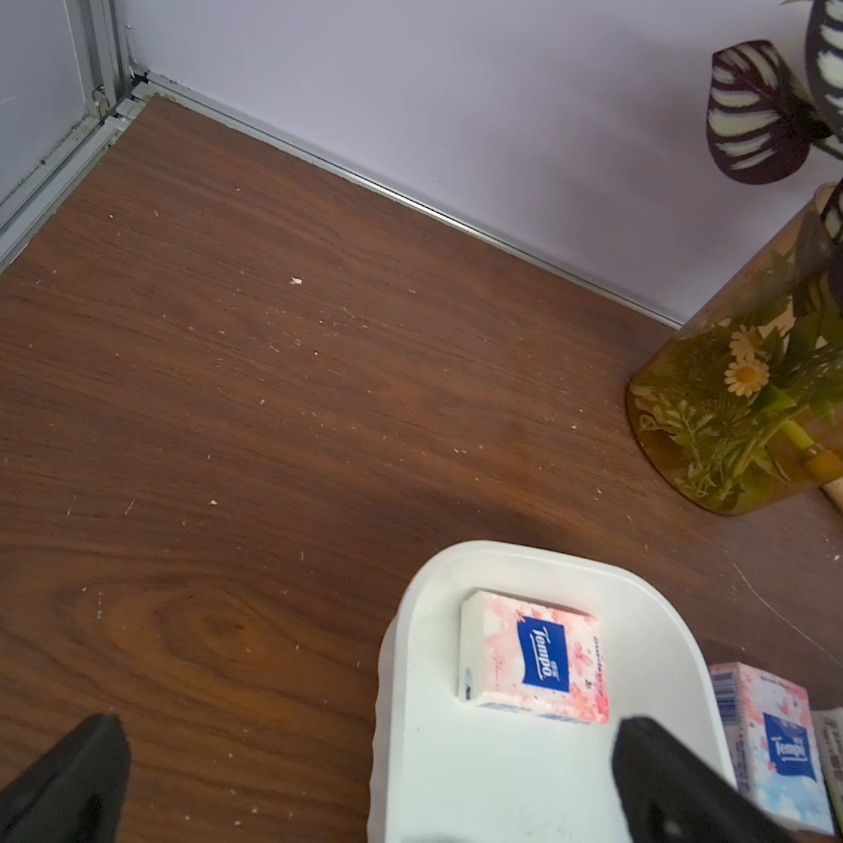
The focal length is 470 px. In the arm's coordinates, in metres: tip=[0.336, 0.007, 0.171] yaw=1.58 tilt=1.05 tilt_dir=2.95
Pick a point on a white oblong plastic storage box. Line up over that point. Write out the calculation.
White oblong plastic storage box: at (475, 774)
Where the gripper would land: (272, 749)
Error right in the picture ≈ 0.103 m
Error up in the picture ≈ -0.010 m
Picture right, in the arm's axes = (cos(yaw), sin(yaw)) = (cos(1.58), sin(1.58)) = (-0.009, 1.000)
Picture up, in the arm's axes = (-sin(yaw), cos(yaw)) = (-1.000, -0.009)
Move = error right × picture right + error up × picture up = 0.103 × (-0.009, 1.000) + (-0.010) × (-1.000, -0.009) = (0.009, 0.103) m
Goal = tip + move = (0.336, 0.007) + (0.009, 0.103) = (0.345, 0.110) m
Length of the move = √(0.009² + 0.103²) = 0.103 m
Lined up before moving (within 0.02 m)? 0.103 ≥ 0.02, so no
